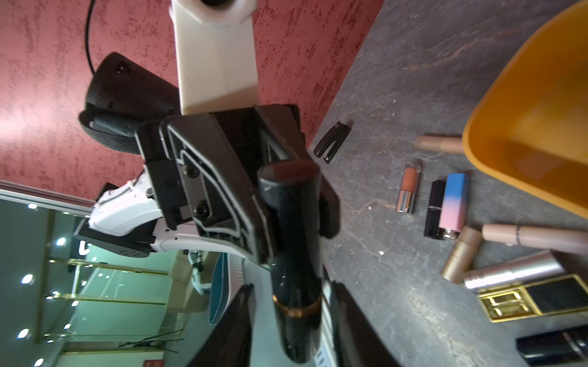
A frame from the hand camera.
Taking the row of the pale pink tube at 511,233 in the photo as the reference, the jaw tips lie below it.
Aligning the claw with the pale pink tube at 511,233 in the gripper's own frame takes 22.8 centimeters to the right and 5.4 centimeters down.
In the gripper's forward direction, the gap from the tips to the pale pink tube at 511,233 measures 10.6 centimeters.
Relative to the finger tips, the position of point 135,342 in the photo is lower.
